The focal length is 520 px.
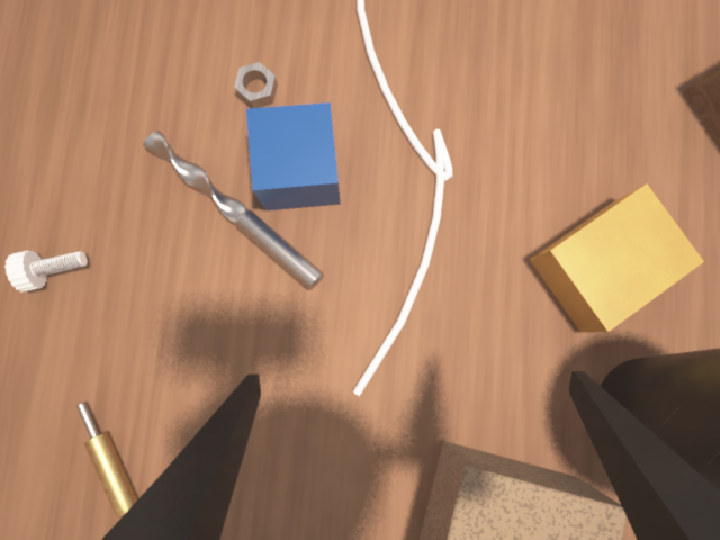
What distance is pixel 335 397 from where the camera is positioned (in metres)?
0.269

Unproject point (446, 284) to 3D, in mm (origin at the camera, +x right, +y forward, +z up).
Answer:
(46, 277, -8)

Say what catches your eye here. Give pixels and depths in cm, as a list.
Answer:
- cube (293, 156): 24.4 cm
- plug (107, 466): 25.4 cm
- nut (255, 74): 28.5 cm
- box (514, 502): 21.2 cm
- block (617, 261): 24.8 cm

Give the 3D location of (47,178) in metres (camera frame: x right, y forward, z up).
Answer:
(-0.162, 0.282, 0.048)

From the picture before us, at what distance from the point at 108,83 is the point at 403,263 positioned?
185 millimetres

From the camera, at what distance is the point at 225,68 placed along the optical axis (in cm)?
29.1

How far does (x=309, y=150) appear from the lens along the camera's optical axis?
245mm

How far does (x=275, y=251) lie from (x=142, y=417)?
105 mm

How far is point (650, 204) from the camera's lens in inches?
9.91

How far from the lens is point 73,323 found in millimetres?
272

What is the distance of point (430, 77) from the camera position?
0.956 feet

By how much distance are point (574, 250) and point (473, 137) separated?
0.085 metres

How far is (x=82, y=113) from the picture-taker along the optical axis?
28.7 centimetres

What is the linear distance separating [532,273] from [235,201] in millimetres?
161

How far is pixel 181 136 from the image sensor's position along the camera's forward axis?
286mm
